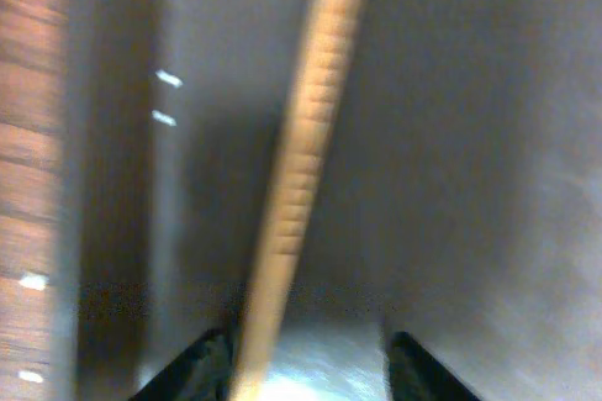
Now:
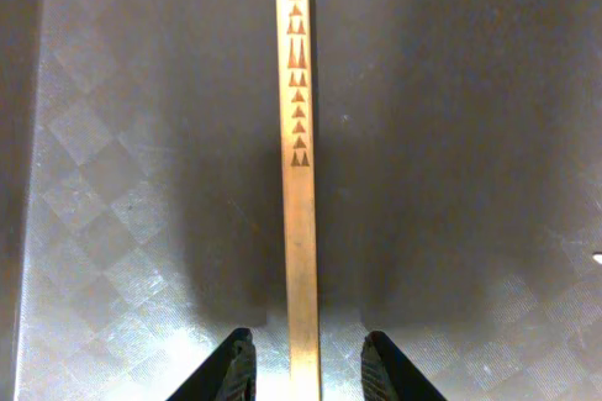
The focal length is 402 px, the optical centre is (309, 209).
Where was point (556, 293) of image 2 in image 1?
out of view
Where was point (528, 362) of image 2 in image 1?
out of view
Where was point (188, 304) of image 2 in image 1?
out of view
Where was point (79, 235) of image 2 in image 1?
out of view
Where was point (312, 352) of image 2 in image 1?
out of view
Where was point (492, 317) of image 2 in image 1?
out of view
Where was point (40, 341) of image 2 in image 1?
out of view
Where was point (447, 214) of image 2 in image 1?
out of view
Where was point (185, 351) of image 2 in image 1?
out of view
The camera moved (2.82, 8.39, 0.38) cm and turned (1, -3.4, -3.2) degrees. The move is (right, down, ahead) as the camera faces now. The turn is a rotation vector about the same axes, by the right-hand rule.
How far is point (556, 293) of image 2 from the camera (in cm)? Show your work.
In image 1: out of view, so can't triangulate
Depth ≈ 10.3 cm
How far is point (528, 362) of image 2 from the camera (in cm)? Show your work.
In image 1: out of view, so can't triangulate
Depth ≈ 10.6 cm
